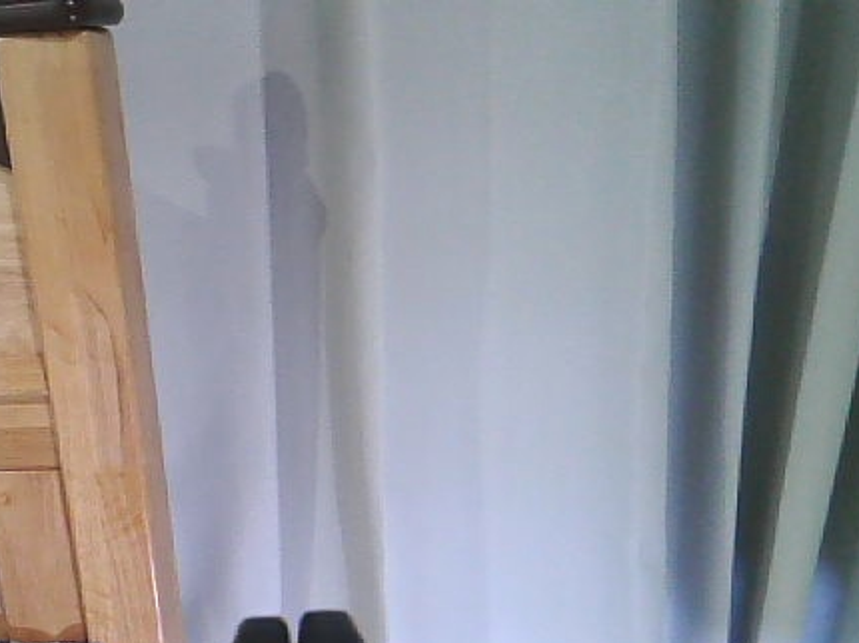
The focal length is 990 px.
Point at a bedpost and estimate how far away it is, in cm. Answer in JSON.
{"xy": [58, 78], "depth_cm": 60.6}
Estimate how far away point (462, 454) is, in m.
0.794
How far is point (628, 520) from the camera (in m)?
0.792
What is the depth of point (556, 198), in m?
0.737
